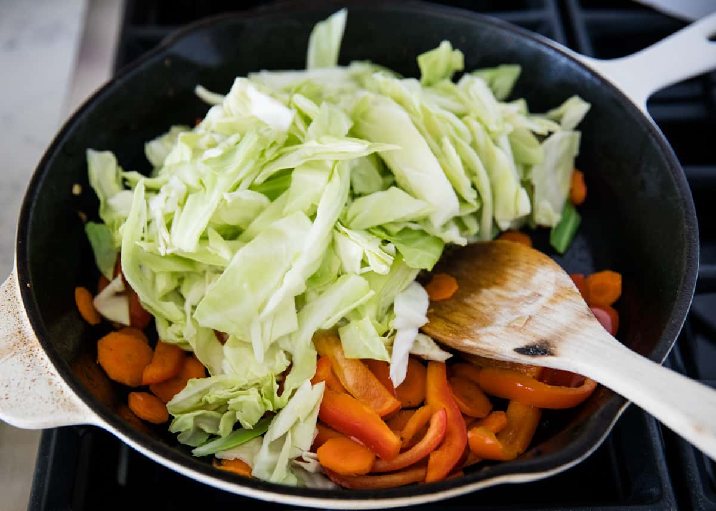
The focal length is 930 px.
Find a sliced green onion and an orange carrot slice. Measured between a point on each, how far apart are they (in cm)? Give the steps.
Sliced green onion: pixel (232, 439), depth ≈ 40.2 cm
Orange carrot slice: pixel (123, 358), depth ≈ 42.1 cm
Gap across the image ≈ 6.2 cm
Depth gap = 42.1 − 40.2 = 1.9 cm
Straight-line distance = √(gap across the image² + depth gap²) = √(6.2² + 1.9²) = 6.5 cm
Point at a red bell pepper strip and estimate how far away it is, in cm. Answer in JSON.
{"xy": [533, 390], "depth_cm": 39.9}
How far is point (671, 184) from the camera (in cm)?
43.0
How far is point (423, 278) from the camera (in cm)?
44.8
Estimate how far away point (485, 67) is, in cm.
51.5
